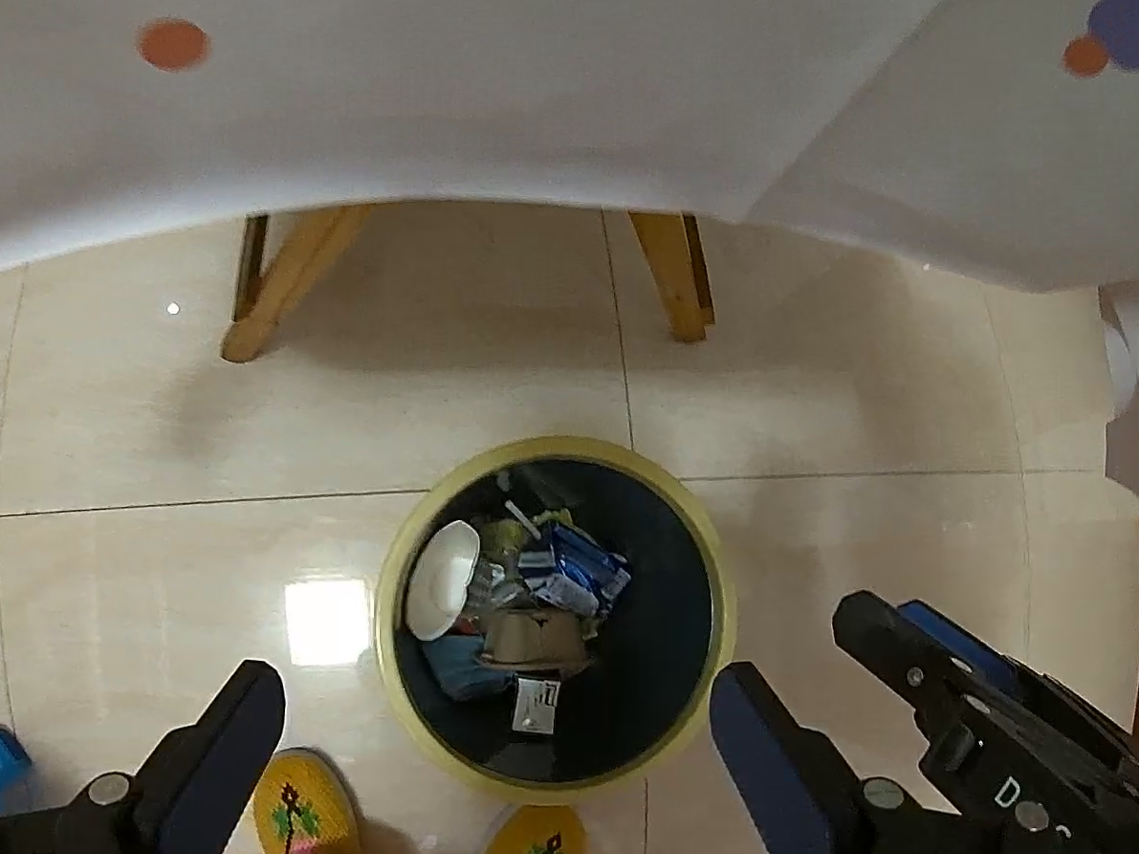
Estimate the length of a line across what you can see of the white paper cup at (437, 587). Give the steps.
True size ≈ 9.1 cm
Edges: (422, 640), (457, 521)
Size in pixels = √((457 − 422)² + (640 − 521)²) = 124 px
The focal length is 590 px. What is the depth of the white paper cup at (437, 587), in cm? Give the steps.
Distance from the camera = focal length × true size ÷ size in pixels = 590 × 9.1 ÷ 124 = 43.3 cm
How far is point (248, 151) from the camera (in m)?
0.10
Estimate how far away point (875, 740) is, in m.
0.64
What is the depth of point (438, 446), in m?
0.61
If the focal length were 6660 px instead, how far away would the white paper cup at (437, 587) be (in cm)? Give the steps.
Distance from the camera = focal length × true size ÷ size in pixels = 6660 × 9.1 ÷ 124 = 488.8 cm
